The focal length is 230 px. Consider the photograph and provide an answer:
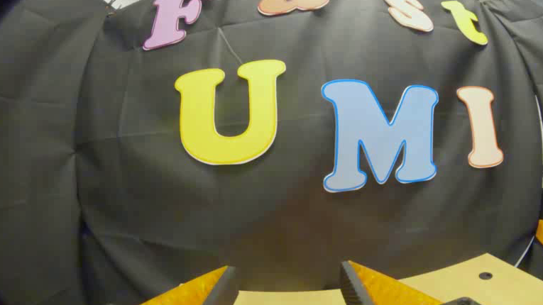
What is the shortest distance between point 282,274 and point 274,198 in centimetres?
28.4

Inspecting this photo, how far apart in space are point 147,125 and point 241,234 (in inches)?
19.14

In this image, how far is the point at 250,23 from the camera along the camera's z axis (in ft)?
2.156

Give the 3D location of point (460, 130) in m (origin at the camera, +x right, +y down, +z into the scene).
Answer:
(0.637, -0.098, 0.574)

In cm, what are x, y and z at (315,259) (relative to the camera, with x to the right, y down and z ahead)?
(12.7, 35.9, 59.7)

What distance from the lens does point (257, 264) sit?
0.608 m

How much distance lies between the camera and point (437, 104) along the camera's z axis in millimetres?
588

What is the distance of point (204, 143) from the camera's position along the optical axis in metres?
0.626

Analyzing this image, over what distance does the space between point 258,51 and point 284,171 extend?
0.424m

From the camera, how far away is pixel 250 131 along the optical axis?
0.621 meters

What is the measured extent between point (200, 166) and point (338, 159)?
385mm

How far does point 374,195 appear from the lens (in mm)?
584

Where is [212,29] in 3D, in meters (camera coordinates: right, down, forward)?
(-0.212, -0.491, 0.670)

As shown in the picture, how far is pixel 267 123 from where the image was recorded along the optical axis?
620 millimetres

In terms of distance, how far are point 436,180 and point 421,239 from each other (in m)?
0.223

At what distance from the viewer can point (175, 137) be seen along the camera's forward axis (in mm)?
641

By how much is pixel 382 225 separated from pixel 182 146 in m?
0.646

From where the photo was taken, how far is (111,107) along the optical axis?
66.7cm
